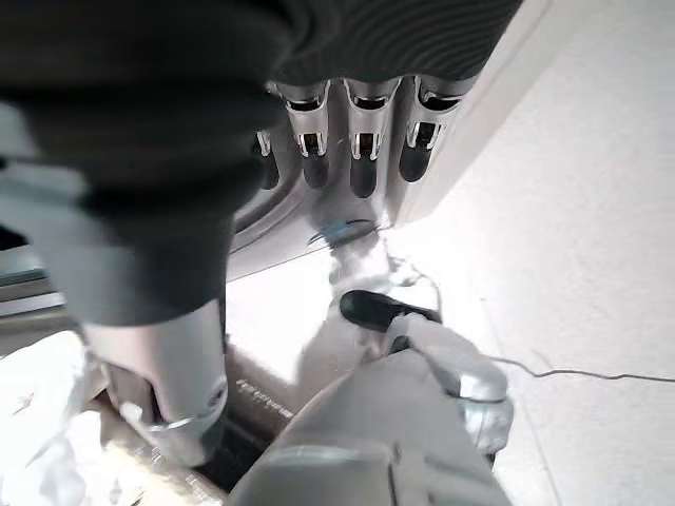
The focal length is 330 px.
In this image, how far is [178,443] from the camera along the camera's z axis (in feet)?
0.308

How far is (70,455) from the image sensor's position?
0.296 meters

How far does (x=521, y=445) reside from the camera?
0.567 m

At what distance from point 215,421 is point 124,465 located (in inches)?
11.87

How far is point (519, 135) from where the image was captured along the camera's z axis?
2.056 ft

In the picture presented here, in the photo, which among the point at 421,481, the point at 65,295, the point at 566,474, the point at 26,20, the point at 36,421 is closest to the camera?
the point at 26,20

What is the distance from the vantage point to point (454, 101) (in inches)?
4.54

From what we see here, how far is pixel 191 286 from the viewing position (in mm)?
68

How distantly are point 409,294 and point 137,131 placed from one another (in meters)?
0.602

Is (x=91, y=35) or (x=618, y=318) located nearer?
(x=91, y=35)

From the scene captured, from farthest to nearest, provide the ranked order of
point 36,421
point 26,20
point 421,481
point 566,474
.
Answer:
point 566,474
point 36,421
point 421,481
point 26,20

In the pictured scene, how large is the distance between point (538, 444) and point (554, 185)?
45.6 centimetres

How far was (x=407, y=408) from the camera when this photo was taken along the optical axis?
0.201 m

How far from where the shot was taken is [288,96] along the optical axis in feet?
0.391

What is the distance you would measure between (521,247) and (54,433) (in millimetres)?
695

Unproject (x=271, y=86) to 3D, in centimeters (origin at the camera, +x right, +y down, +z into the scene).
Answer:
(-1.7, -6.3, 11.5)

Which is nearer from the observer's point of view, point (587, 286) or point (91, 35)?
point (91, 35)

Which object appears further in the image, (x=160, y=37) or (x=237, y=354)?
(x=237, y=354)

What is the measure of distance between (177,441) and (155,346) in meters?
0.038

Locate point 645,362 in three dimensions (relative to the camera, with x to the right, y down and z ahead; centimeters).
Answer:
(55.2, 15.9, 56.3)

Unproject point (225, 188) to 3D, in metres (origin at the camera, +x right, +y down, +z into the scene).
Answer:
(-0.018, -0.015, 0.061)

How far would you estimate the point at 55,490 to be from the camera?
0.905ft

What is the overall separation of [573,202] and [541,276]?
0.148 m
